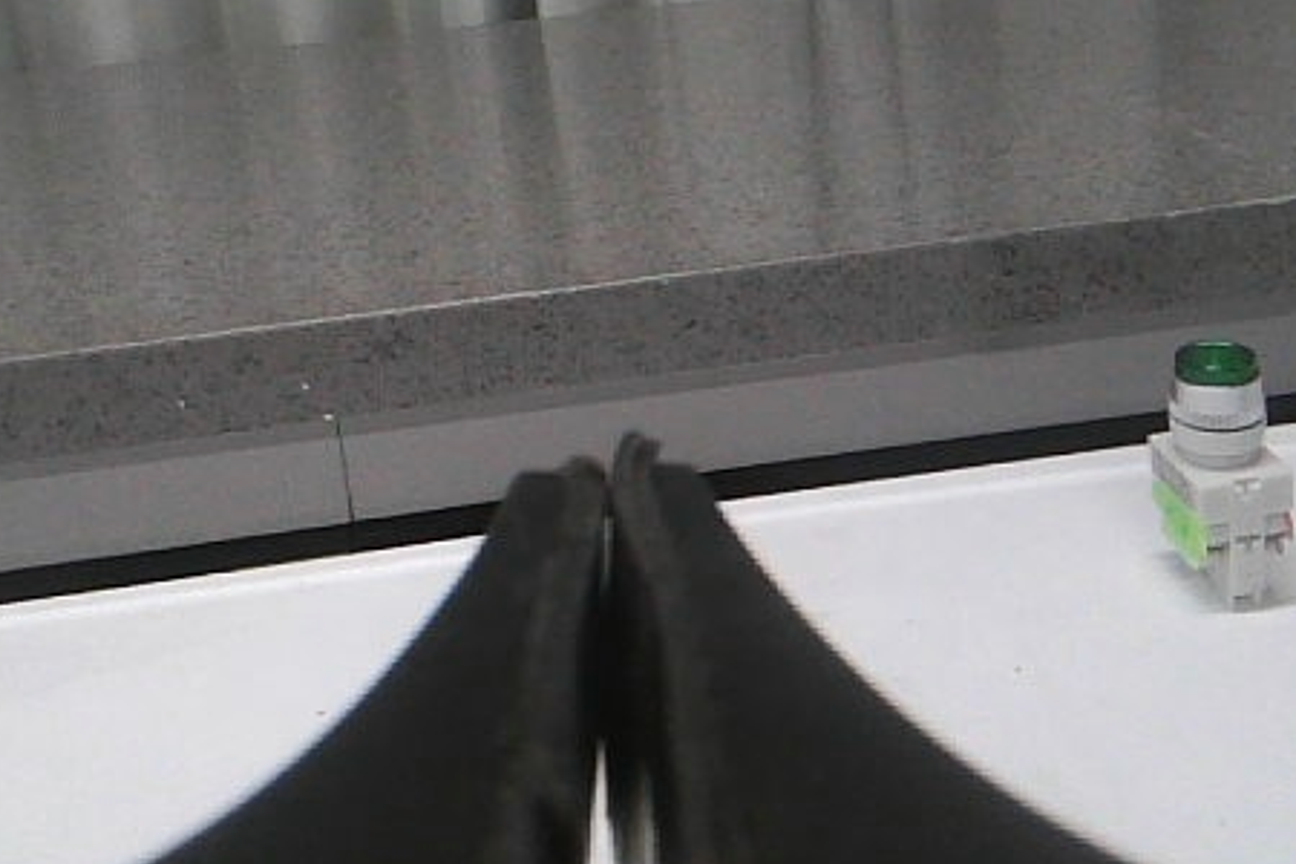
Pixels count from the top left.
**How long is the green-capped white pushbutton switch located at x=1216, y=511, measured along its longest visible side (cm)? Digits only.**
8.6

